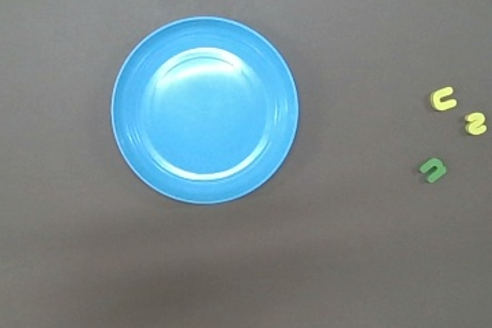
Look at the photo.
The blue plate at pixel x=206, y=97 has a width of 0.20 m.
